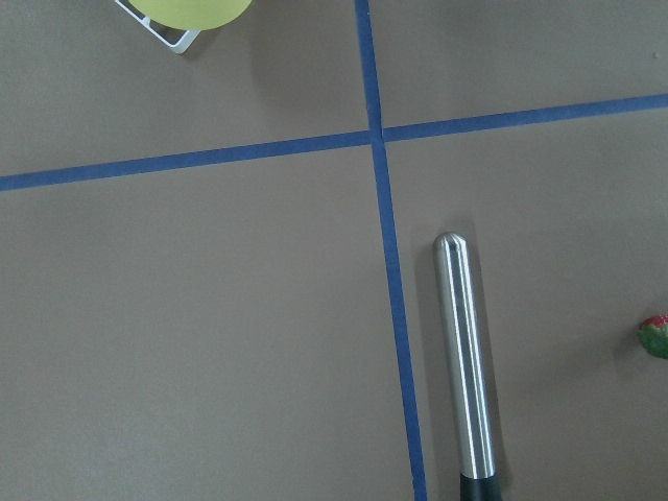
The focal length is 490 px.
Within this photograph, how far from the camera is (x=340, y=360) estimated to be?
1.149ft

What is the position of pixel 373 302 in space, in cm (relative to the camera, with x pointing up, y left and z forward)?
(-3.5, -2.8, 34.8)

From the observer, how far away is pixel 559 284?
352 millimetres

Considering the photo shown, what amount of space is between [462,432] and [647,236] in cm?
19.5

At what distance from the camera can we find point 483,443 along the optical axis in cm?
34.4

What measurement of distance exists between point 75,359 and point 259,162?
0.626ft

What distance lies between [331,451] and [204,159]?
228mm

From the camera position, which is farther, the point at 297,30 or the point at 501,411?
the point at 501,411

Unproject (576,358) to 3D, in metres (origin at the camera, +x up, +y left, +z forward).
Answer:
(-0.077, -0.178, 0.356)

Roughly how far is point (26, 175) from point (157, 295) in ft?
0.40

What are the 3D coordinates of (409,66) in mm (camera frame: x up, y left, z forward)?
(130, -52, 337)

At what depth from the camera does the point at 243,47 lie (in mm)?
332

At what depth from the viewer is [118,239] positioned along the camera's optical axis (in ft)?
1.11

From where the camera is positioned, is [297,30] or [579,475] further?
[579,475]

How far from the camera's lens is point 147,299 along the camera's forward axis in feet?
1.12

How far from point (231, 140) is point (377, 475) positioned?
0.865 feet

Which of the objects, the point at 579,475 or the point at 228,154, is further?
the point at 579,475

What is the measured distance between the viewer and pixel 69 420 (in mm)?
346

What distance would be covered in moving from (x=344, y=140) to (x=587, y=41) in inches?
7.26

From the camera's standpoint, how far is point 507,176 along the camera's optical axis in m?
0.34

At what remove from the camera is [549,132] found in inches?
13.54
